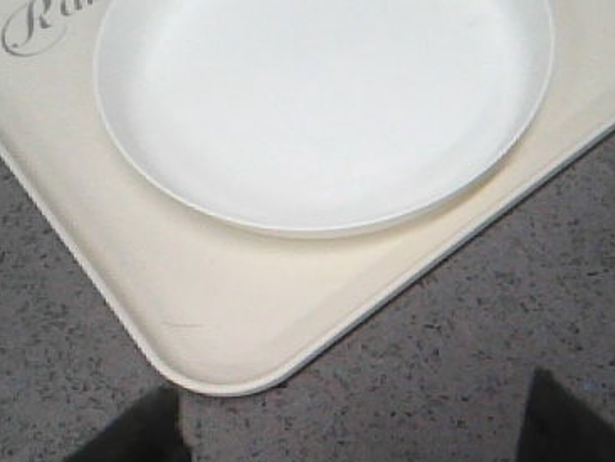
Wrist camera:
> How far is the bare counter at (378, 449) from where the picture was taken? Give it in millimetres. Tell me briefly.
Around 263 millimeters.
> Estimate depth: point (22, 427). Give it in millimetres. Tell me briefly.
Somewhere near 284 millimeters.
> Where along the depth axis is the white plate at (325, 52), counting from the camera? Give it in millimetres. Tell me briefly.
Close to 352 millimeters.
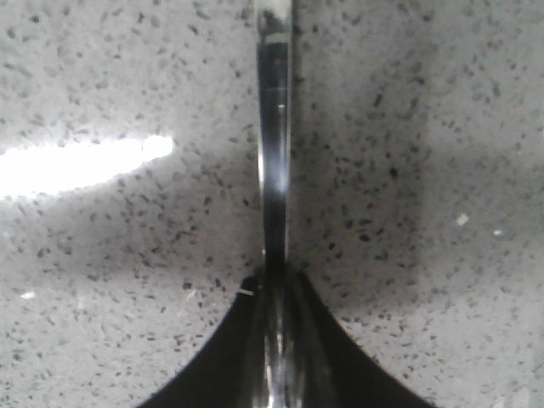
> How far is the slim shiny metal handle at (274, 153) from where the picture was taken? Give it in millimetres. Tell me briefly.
Around 109 millimeters.
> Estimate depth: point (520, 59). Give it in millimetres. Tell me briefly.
Somewhere near 109 millimeters.
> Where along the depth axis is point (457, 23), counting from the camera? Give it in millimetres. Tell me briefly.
Close to 104 millimeters.
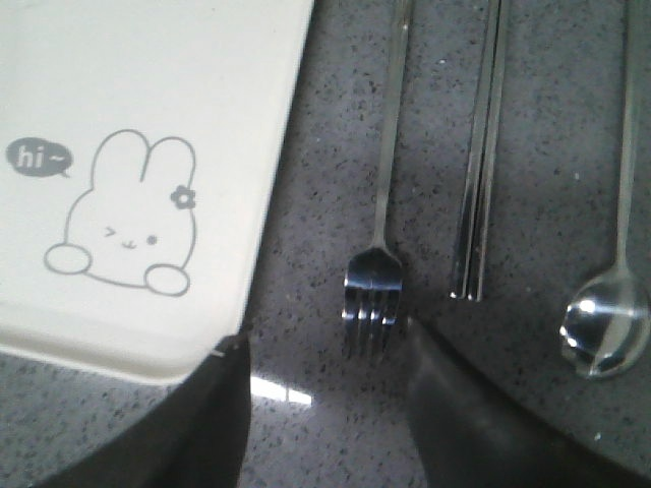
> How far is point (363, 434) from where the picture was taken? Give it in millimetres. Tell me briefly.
Around 218 millimeters.
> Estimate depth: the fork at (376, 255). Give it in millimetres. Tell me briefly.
Somewhere near 222 millimeters.
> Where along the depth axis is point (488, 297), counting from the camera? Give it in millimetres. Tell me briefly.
Close to 223 millimeters.
